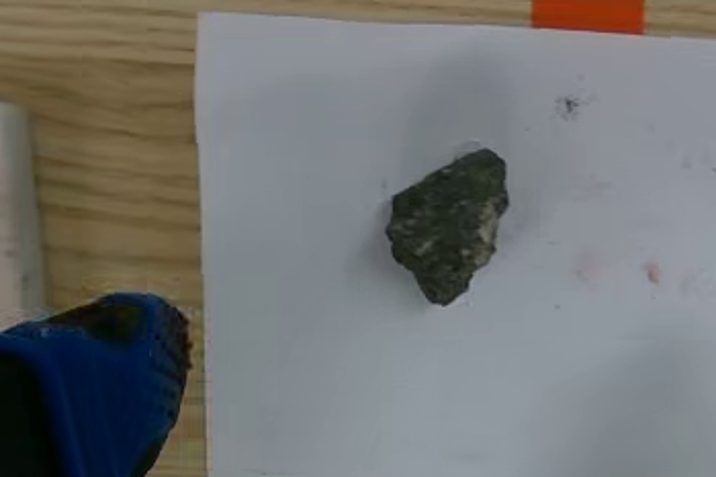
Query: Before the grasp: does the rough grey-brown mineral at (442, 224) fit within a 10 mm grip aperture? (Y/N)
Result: N
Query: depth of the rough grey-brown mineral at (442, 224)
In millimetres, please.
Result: 138
